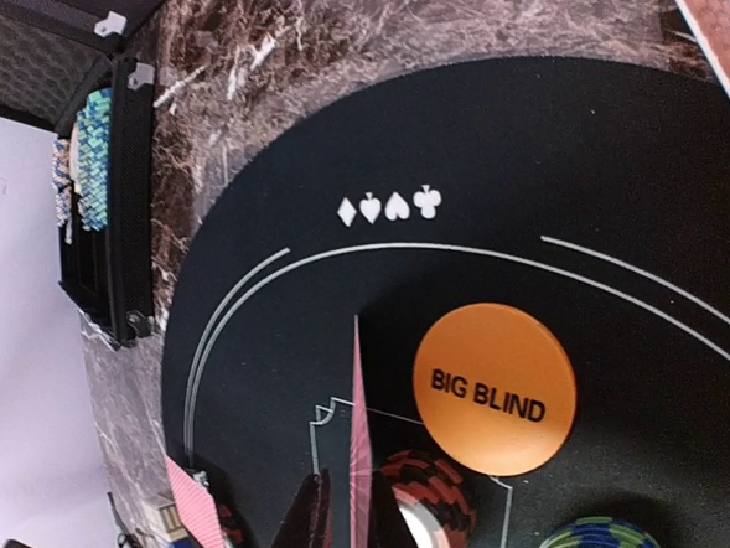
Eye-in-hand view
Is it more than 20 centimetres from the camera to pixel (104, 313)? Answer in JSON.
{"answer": true}
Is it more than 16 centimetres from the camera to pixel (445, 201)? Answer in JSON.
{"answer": false}
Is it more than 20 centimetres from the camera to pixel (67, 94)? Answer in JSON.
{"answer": true}
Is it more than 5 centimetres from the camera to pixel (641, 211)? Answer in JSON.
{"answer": true}
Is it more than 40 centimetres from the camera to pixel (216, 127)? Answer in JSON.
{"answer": false}
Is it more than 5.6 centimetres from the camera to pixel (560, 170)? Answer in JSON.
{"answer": true}
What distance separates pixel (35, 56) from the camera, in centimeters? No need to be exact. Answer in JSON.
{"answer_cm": 25}
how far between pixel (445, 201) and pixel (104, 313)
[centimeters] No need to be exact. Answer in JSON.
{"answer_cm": 31}
